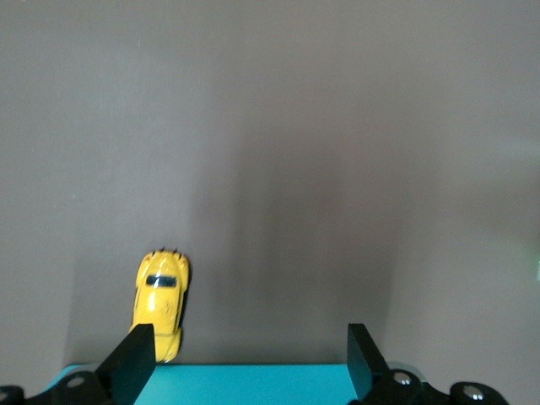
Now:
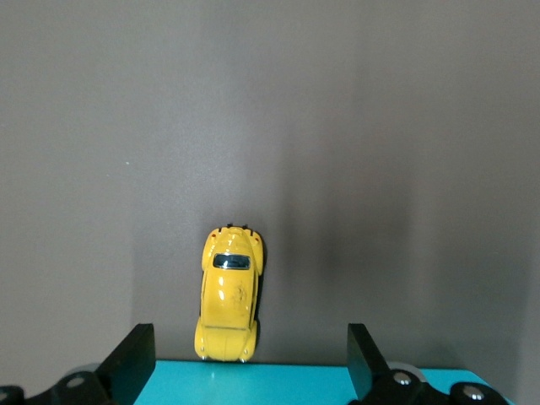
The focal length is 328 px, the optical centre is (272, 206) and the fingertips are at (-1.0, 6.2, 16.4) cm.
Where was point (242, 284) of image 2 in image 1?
[169, 299]
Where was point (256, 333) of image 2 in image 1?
[179, 338]
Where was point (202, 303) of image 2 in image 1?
[135, 314]
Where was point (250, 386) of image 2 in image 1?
[173, 384]
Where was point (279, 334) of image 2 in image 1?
[199, 339]
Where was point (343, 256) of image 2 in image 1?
[254, 277]
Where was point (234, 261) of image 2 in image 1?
[163, 281]
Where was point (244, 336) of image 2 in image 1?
[168, 341]
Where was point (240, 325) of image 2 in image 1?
[165, 332]
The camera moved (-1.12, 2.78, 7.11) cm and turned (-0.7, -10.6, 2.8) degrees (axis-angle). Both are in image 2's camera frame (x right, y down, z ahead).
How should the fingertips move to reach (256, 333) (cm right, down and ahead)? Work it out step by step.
In image 1: (179, 338)
Lens distortion: small
With the camera's turn undone = (179, 338) rotated by (0.7, 10.6, -2.8) degrees = (248, 332)
Disparity in x = 248 − 256 = -8 px, too small to triangulate
Depth by eye ≈ 26.1 cm
Right of the camera = (x − centre x) × depth ÷ focal length = (256 − 272) × 26.1 ÷ 328 = -1.3 cm
Down from the camera = (y − centre y) × depth ÷ focal length = (333 − 206) × 26.1 ÷ 328 = 10.1 cm
Offset = (right, down, depth) − fingertips = (-1.3, 10.1, 26.1) − (-1.0, 6.2, 16.4) = (-0.3, 3.9, 9.7) cm
Between the fingers? no
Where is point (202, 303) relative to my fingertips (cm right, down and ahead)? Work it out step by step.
In image 1: (135, 314)
Lens distortion: small
With the camera's turn undone = (135, 314) rotated by (0.7, 10.6, -2.8) degrees = (207, 309)
Disparity in y = 309 − 303 = 6 px, too small to triangulate
Depth by eye ≈ 24.0 cm
Right of the camera = (x − centre x) × depth ÷ focal length = (202 − 272) × 24.0 ÷ 328 = -5.1 cm
Down from the camera = (y − centre y) × depth ÷ focal length = (303 − 206) × 24.0 ÷ 328 = 7.1 cm
Offset = (right, down, depth) − fingertips = (-5.1, 7.1, 24.0) − (-1.0, 6.2, 16.4) = (-4.1, 0.9, 7.6) cm
Between the fingers? no
